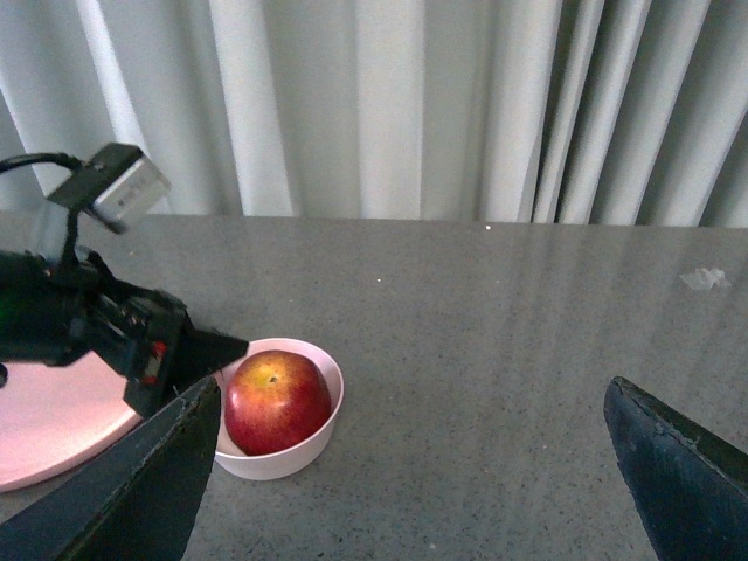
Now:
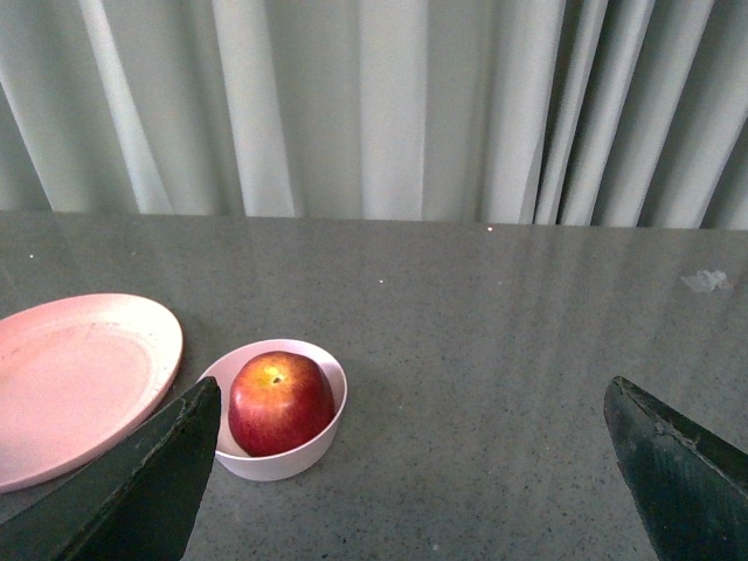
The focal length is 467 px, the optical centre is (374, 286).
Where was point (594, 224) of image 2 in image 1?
[592, 222]
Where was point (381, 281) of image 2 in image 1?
[379, 279]
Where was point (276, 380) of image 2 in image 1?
[272, 379]
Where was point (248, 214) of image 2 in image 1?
[246, 213]
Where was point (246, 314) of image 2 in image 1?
[243, 314]
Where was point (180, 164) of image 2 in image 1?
[178, 163]
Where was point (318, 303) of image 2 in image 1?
[316, 302]
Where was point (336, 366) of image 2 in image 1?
[332, 365]
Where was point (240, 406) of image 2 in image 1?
[236, 405]
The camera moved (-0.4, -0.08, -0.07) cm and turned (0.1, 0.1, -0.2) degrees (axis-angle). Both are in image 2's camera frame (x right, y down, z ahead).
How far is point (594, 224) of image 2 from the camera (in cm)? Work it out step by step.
Same point in image 1: (592, 222)
Lens distortion: small
Without the rotation = (592, 222) rotated by (-0.1, -0.1, 0.2) degrees = (591, 224)
Shift in x = 591 - 594 = -3 px, too small to triangulate
Depth by eye ≈ 73.6 cm
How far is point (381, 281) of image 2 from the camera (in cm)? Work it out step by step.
Same point in image 1: (379, 279)
Lens distortion: small
Without the rotation = (379, 279) rotated by (-0.1, -0.1, 0.2) degrees = (378, 280)
Shift in x = 378 - 381 = -3 px, too small to triangulate
Depth by eye ≈ 59.3 cm
